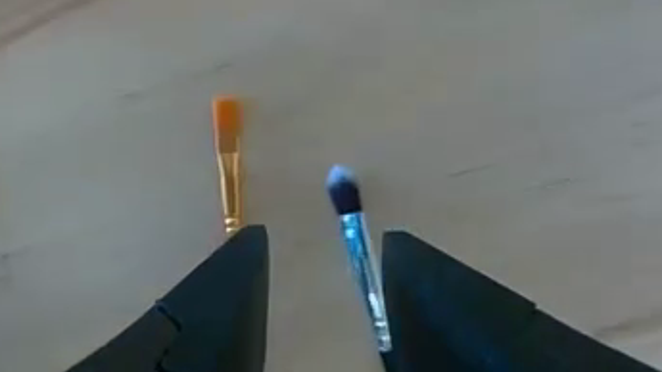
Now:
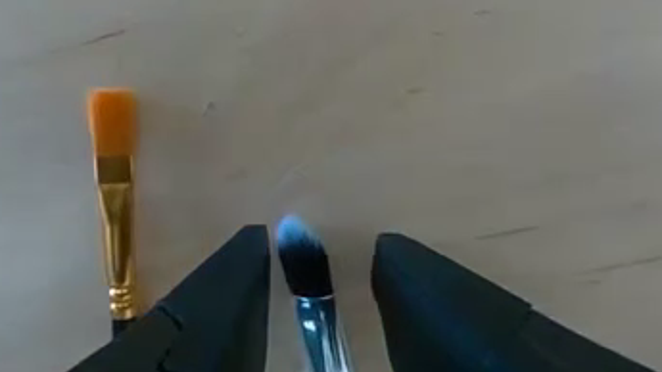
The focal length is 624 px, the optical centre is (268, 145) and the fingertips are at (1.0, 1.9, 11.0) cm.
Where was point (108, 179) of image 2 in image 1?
[224, 150]
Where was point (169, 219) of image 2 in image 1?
[265, 174]
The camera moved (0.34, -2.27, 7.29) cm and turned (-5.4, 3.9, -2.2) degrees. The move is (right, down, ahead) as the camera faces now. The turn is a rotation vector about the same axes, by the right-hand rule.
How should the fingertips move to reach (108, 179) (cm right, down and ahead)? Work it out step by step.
In image 1: (224, 150)
Lens distortion: small
Without the rotation = (224, 150) rotated by (5.4, -3.9, 2.2) degrees = (182, 88)
Parallax in y = 88 - 179 = -91 px
Pixels from centre = 88 - 145 = -57 px
Depth = (focal length · move down - pixels from centre · move ahead) / parallax = (624 · (-2.27) - (-57) · 7.29) / (-91) = (-1416.48 - (-415.53)) / (-91) = -1000.95 / (-91) = 11.0 cm
Right of the camera = (x - centre x) · depth / focal length = (108 - 268) · 11.0 / 624 = -2.8 cm
Down from the camera = (y - centre y) · depth / focal length = (179 - 145) · 11.0 / 624 = 0.6 cm
Offset = (right, down, depth) - fingertips = (-2.8, 0.6, 11.0) - (1.0, 1.9, 11.0) = (-3.8, -1.3, 0.0) cm
Would the fingertips close on that exact spot? maybe
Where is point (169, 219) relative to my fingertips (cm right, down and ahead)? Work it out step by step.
In image 1: (265, 174)
Lens distortion: small
Without the rotation = (265, 174) rotated by (5.4, -3.9, 2.2) degrees = (222, 114)
Parallax in y = 114 - 219 = -105 px
Pixels from centre = 114 - 145 = -31 px
Depth = (focal length · move down - pixels from centre · move ahead) / parallax = (624 · (-2.27) - (-31) · 7.29) / (-105) = (-1416.48 - (-225.99)) / (-105) = -1190.49 / (-105) = 11.3 cm
Right of the camera = (x - centre x) · depth / focal length = (169 - 268) · 11.3 / 624 = -1.8 cm
Down from the camera = (y - centre y) · depth / focal length = (219 - 145) · 11.3 / 624 = 1.3 cm
Offset = (right, down, depth) - fingertips = (-1.8, 1.3, 11.3) - (1.0, 1.9, 11.0) = (-2.8, -0.6, 0.3) cm
Would the fingertips close on that exact spot? maybe
